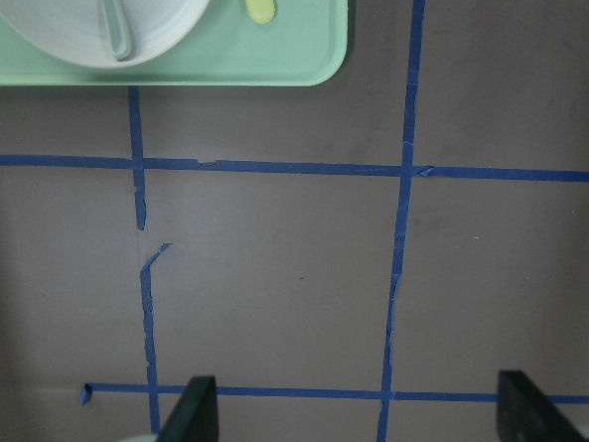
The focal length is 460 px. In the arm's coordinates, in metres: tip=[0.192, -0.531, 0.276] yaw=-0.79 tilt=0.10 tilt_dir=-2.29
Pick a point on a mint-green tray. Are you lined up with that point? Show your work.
Mint-green tray: at (299, 50)
Where the gripper would land: (332, 219)
Gap right in the picture ≈ -0.025 m
Gap up in the picture ≈ 0.149 m
Picture right, in the arm's axes = (cos(yaw), sin(yaw)) = (cos(-0.79), sin(-0.79)) = (0.704, -0.710)
Picture up, in the arm's axes = (-sin(yaw), cos(yaw)) = (0.710, 0.704)
Move = gap right × picture right + gap up × picture up = -0.025 × (0.704, -0.710) + 0.149 × (0.710, 0.704) = (0.088, 0.123) m
Target = tip + move = (0.192, -0.531) + (0.088, 0.123) = (0.280, -0.408) m
Distance to move = √(0.088² + 0.123²) = 0.151 m
Lined up (within 0.02 m)? 0.151 ≥ 0.02, so no
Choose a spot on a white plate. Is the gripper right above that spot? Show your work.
White plate: at (56, 13)
Where the gripper would land: (332, 219)
Gap right in the picture ≈ -0.226 m
Gap up in the picture ≈ 0.185 m
Picture right, in the arm's axes = (cos(yaw), sin(yaw)) = (cos(-0.79), sin(-0.79)) = (0.704, -0.710)
Picture up, in the arm's axes = (-sin(yaw), cos(yaw)) = (0.710, 0.704)
Move = gap right × picture right + gap up × picture up = -0.226 × (0.704, -0.710) + 0.185 × (0.710, 0.704) = (-0.028, 0.291) m
Target = tip + move = (0.192, -0.531) + (-0.028, 0.291) = (0.164, -0.240) m
Distance to move = √((-0.028)² + 0.291²) = 0.292 m
Lined up (within 0.02 m)? 0.292 ≥ 0.02, so no
